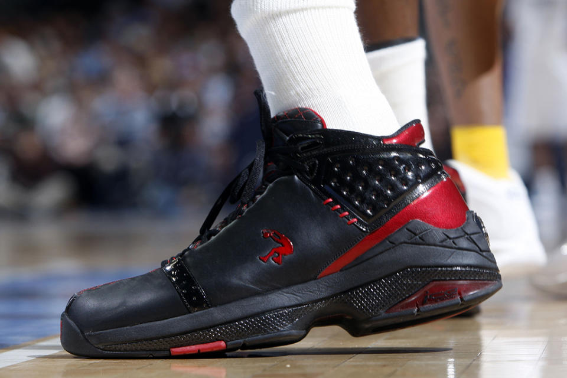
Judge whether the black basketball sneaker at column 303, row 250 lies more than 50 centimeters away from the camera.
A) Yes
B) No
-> A
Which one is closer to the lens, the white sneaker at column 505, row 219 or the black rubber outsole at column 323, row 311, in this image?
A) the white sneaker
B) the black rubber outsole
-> B
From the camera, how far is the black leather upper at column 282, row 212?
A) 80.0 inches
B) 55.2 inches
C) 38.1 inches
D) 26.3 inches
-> C
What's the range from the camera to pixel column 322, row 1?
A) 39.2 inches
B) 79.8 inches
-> A
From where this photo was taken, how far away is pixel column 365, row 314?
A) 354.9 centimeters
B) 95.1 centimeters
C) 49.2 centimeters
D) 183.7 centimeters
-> B
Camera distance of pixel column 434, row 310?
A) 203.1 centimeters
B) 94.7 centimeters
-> B
